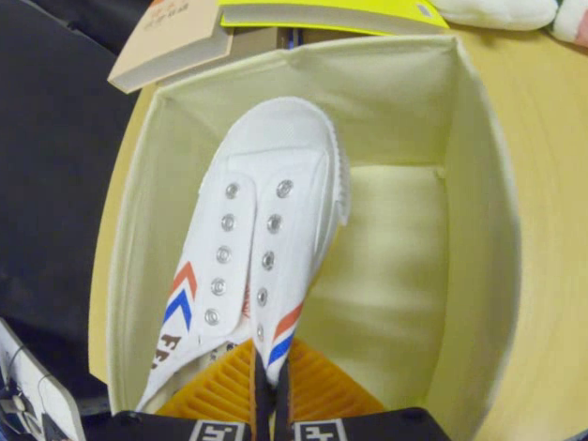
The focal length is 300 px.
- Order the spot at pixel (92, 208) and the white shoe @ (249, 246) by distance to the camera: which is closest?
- the white shoe @ (249, 246)
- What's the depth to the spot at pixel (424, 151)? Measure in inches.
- 8.9 in
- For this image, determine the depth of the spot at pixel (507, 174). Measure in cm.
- 9.6 cm
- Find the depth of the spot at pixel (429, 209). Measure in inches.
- 9.4 in
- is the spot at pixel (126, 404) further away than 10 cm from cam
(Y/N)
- Y
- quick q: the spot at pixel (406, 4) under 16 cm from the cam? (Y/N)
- N
